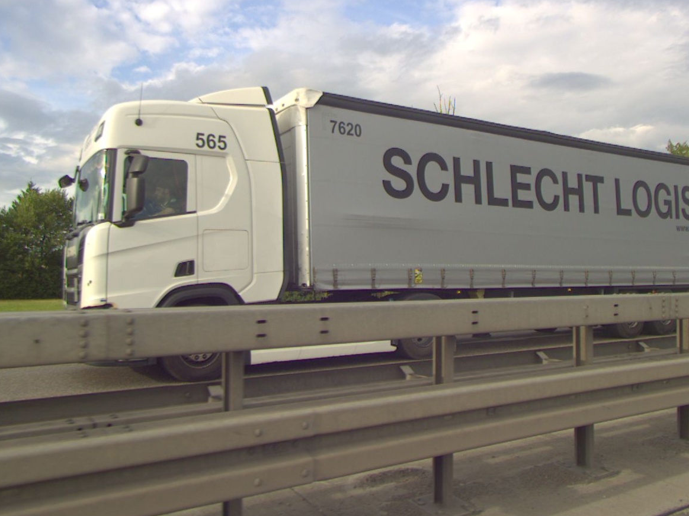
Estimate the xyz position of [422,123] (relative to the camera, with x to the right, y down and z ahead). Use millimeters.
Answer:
(1278, -2139, 9692)

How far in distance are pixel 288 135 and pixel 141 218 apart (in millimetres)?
2598

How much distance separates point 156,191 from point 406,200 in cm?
397

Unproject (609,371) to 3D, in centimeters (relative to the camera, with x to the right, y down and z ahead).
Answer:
(165, 68, 374)

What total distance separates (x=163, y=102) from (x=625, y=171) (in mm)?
10071

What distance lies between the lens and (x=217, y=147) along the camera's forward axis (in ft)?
25.5

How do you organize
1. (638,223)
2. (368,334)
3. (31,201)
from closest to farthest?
(368,334)
(638,223)
(31,201)

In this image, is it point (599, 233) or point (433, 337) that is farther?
point (599, 233)

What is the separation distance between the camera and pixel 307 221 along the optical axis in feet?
27.7

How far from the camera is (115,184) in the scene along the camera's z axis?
7.01 m

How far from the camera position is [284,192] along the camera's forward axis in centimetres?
827

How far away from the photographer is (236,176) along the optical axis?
790 centimetres

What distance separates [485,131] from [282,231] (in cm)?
454

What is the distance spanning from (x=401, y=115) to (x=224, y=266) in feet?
12.5

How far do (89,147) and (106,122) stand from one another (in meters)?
0.67

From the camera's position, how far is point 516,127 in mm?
10897

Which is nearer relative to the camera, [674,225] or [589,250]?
[589,250]

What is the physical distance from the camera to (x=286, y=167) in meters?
8.36

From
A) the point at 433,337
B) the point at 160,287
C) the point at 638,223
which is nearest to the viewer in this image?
the point at 433,337

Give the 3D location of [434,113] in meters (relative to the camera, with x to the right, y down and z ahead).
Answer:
(1.49, -2.30, 9.74)

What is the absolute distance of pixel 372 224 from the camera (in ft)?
29.7

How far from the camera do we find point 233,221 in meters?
7.81

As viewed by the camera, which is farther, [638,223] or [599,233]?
[638,223]
